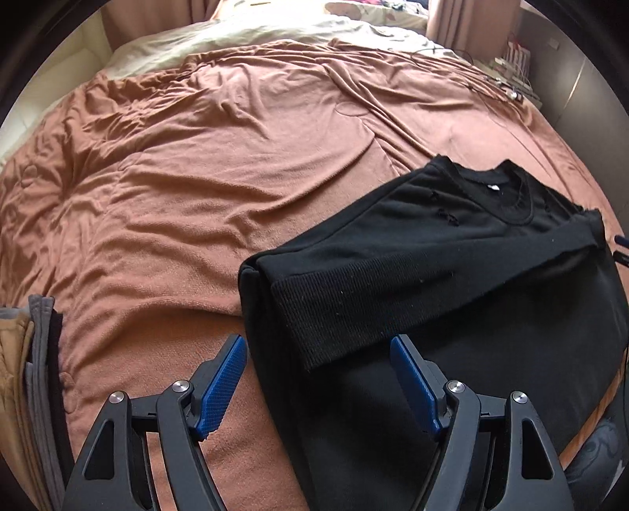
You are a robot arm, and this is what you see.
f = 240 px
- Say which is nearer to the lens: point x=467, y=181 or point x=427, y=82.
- Point x=467, y=181
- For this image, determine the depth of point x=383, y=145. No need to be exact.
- Around 274 mm
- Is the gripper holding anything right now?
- No, its jaws are open and nothing is gripped between them.
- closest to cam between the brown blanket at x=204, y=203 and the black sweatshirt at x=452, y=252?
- The black sweatshirt
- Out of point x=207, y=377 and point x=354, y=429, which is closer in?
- Point x=207, y=377
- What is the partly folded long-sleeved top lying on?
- It is lying on a pinkish-brown blanket spread over a bed.
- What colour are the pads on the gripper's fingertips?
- Blue
